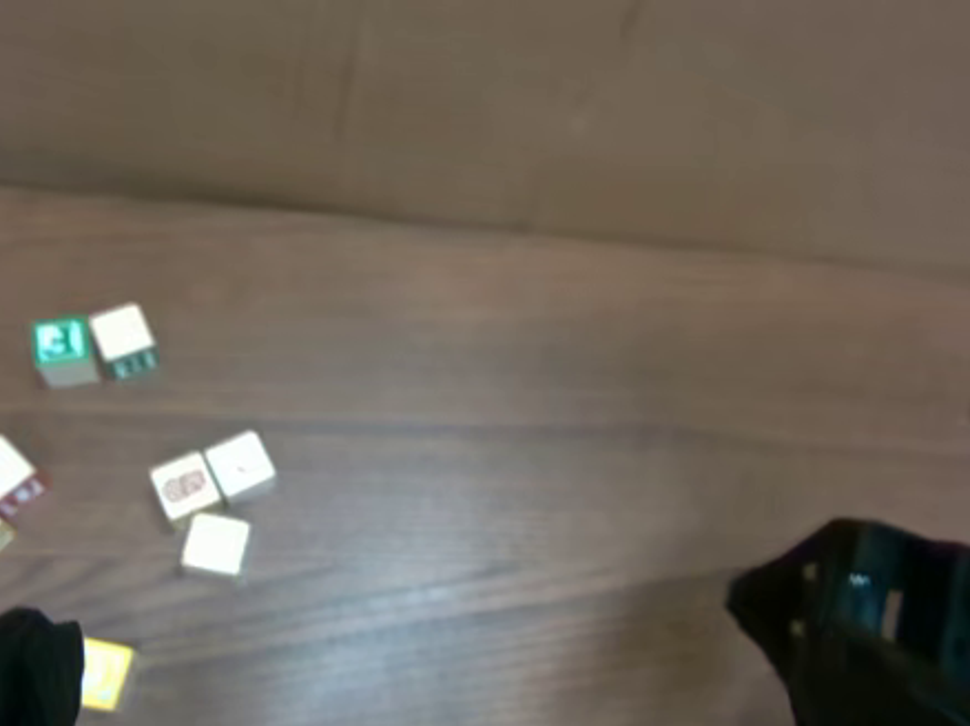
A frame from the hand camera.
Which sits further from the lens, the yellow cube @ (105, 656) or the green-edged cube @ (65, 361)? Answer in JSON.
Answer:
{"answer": "green-edged cube"}
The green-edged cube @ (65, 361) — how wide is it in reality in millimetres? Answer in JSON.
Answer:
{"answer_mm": 33}
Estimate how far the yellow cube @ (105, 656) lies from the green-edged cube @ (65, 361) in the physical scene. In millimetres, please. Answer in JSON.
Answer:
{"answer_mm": 169}
